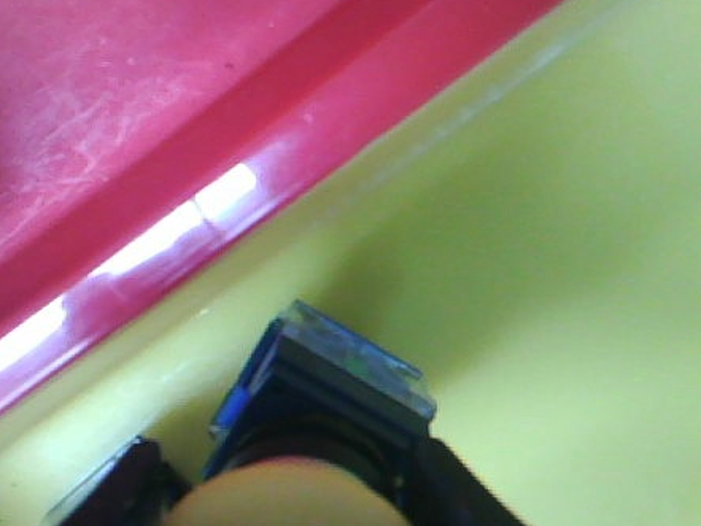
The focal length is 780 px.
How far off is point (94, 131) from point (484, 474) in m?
0.12

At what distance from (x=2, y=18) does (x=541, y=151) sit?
0.390 feet

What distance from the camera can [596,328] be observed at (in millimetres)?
186

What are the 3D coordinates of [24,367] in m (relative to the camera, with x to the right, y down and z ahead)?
(-0.063, 0.020, 0.148)

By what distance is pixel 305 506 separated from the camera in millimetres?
93

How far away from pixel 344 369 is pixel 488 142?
67 millimetres

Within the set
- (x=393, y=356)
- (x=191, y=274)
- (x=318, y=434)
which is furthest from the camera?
(x=393, y=356)

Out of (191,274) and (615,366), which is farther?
(615,366)

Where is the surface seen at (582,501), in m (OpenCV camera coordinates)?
(0.056, 0.058, 0.196)

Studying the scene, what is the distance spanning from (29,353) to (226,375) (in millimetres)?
49

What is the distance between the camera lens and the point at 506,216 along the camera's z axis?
179 millimetres

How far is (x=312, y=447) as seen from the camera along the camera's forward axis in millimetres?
114

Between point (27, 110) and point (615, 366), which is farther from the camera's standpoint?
point (615, 366)

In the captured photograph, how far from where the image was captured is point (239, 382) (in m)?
0.14

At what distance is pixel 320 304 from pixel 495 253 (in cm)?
4.1

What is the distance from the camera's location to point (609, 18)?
0.17m

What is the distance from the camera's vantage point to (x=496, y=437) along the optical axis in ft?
0.63

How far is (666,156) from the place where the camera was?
0.18 meters

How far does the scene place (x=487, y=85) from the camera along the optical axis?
172 mm

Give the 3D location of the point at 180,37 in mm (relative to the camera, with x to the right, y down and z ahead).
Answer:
(-36, -48, 165)

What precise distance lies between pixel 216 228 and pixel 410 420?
0.05m

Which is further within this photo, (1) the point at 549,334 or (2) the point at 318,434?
(1) the point at 549,334

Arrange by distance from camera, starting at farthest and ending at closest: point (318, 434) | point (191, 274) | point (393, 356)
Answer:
point (393, 356) → point (191, 274) → point (318, 434)
